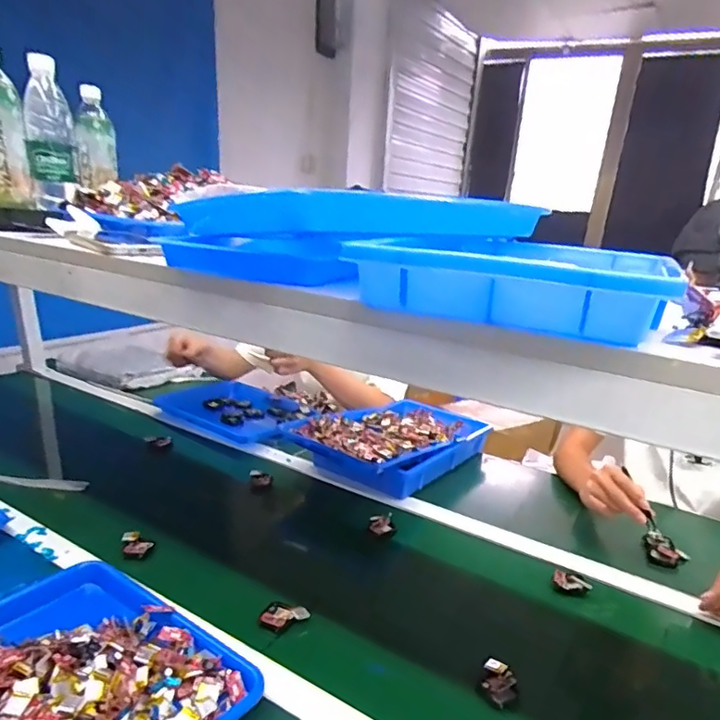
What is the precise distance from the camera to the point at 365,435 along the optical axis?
3.197 ft

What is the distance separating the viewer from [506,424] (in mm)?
2448

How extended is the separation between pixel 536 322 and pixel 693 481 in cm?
80.8

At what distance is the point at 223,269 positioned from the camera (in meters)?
0.496

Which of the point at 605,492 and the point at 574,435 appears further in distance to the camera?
the point at 574,435

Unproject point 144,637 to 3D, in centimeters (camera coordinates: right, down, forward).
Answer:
(-24.3, 31.3, 58.7)

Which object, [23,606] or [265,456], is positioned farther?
[265,456]

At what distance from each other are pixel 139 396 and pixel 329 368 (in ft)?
1.755

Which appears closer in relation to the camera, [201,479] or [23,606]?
[23,606]

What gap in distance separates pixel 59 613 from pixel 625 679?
3.701ft

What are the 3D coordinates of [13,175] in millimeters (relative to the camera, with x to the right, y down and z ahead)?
(-449, -233, 779)

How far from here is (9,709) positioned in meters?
0.444

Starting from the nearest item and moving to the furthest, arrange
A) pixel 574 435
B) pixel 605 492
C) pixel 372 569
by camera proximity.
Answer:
pixel 605 492 → pixel 574 435 → pixel 372 569

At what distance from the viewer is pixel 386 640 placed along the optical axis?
1.186 metres

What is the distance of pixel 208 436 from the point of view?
1.135 metres

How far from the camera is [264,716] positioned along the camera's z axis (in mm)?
484

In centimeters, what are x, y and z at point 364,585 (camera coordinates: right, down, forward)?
(1.1, 50.9, 117.7)

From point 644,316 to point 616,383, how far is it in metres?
0.060

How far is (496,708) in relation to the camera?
20.63 inches

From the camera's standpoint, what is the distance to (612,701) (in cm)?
109.8

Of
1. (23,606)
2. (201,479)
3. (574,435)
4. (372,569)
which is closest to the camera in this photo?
(23,606)

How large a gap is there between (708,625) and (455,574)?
60.7cm

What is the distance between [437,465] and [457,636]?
53.5 cm
